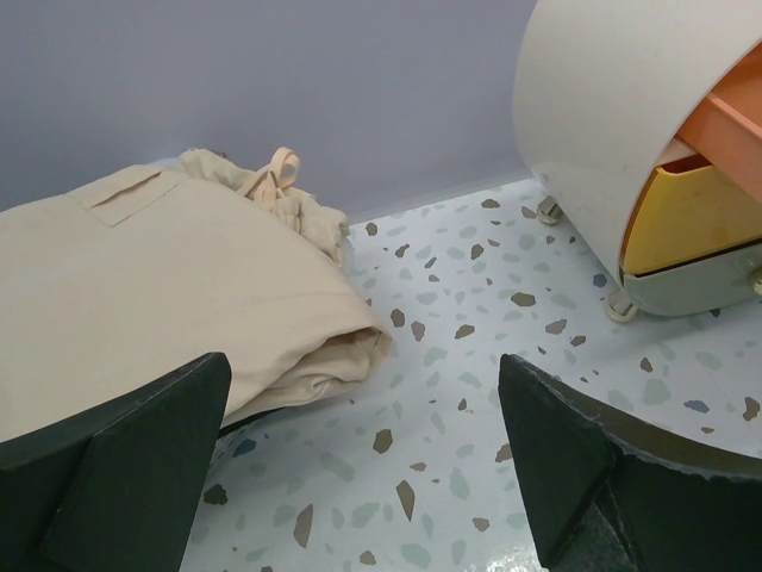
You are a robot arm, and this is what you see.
Question: My fingers vs the beige cloth bag at column 149, row 268: how far apart, left to right?
Answer: 144 millimetres to the left

Question: How far to go forward till I'm level with the beige cloth bag at column 149, row 268?
Answer: About 128 millimetres

